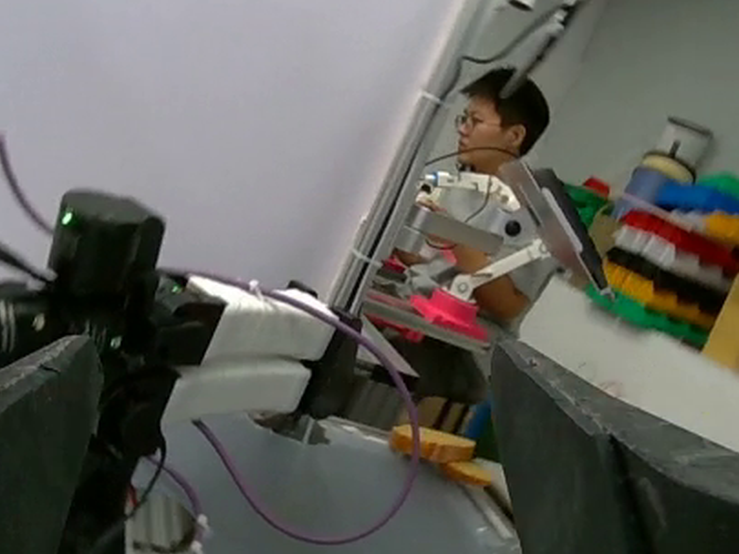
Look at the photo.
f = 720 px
Operator: Of the spot at pixel (301, 246) and the spot at pixel (588, 113), which lies nearer to the camera?
Robot: Should be the spot at pixel (301, 246).
Operator: Of the spot at pixel (97, 263) and the spot at pixel (347, 219), which lies nearer to the camera?
Robot: Should be the spot at pixel (97, 263).
Operator: Of the spot at pixel (59, 390) and the spot at pixel (593, 88), which lies nearer to the camera?
Robot: Should be the spot at pixel (59, 390).
Operator: Let me know whether the spot at pixel (156, 201) is farther from the camera than 42 cm. Reply YES or NO.
Robot: YES.
Operator: distance from the spot at pixel (593, 88) to the spot at pixel (301, 246)?
Robot: 322.0 cm or so.
Operator: Could you work out the distance between the spot at pixel (59, 390) and the spot at pixel (588, 113)?
Robot: I get 384.6 cm.
